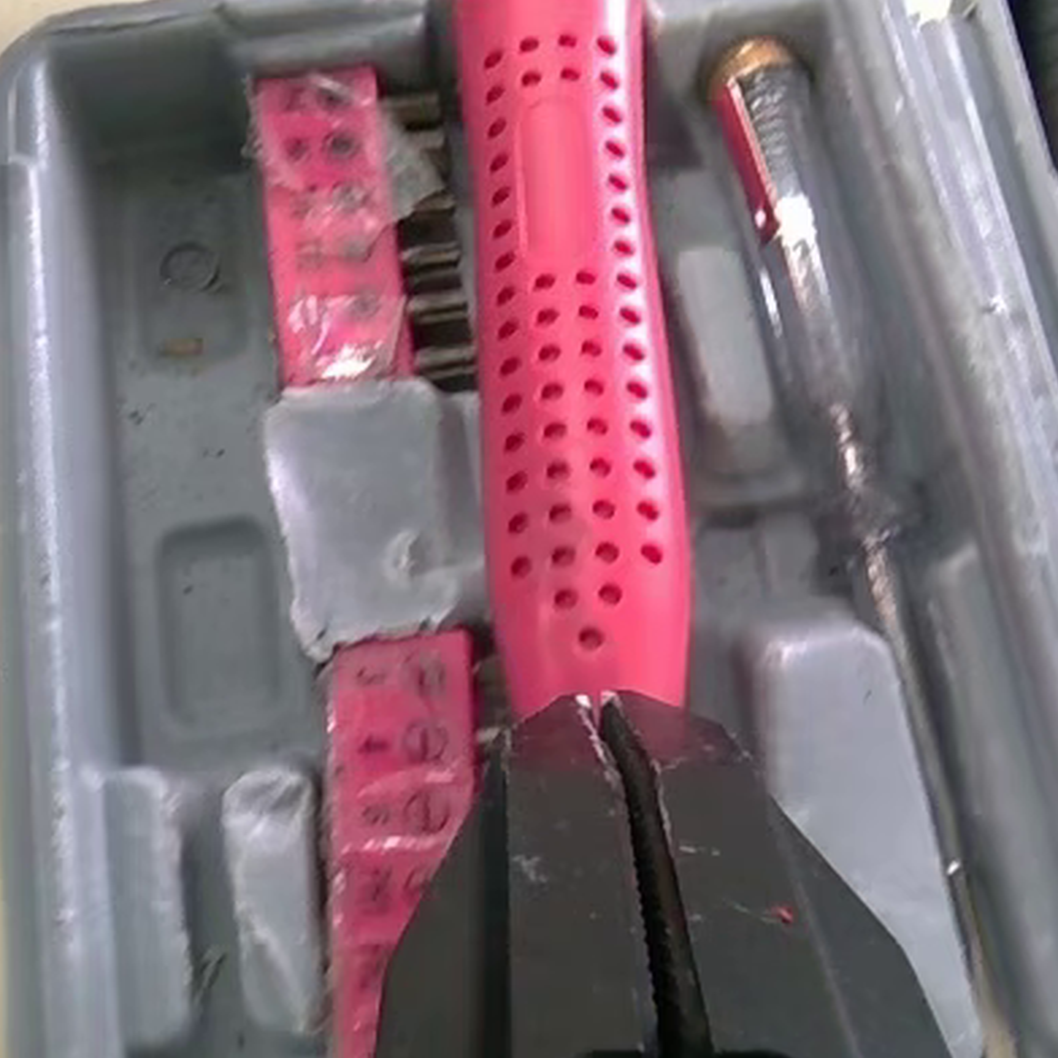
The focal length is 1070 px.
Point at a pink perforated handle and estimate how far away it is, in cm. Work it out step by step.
Location: (580, 437)
Opposite edges: (482, 354), (663, 341)
Size in the image = sqrt((663 - 482)^2 + (354 - 341)^2) = 181 px
True size: about 2.0 cm
Distance = focal length * true size / size in the image = 1070 * 2.0 / 181 = 11.8 cm
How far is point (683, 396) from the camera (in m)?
0.13
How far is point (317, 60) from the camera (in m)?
0.14
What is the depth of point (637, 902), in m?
0.07
